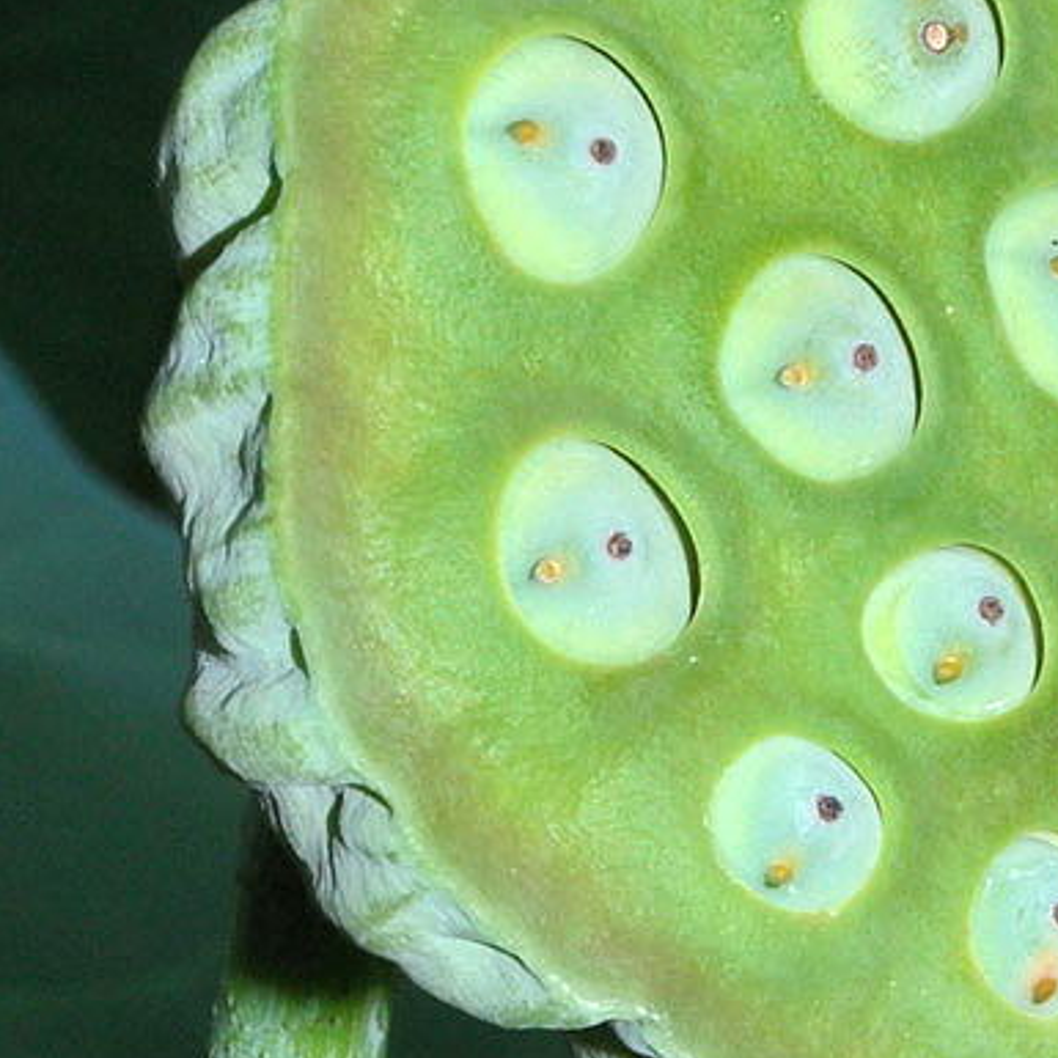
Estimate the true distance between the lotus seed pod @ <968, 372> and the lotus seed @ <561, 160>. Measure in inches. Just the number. 1
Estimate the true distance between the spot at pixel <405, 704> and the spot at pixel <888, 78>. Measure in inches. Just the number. 2
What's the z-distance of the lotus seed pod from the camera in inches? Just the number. 12
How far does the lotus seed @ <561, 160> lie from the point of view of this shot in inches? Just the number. 11
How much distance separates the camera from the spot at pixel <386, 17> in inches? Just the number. 11
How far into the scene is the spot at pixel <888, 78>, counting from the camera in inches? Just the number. 12
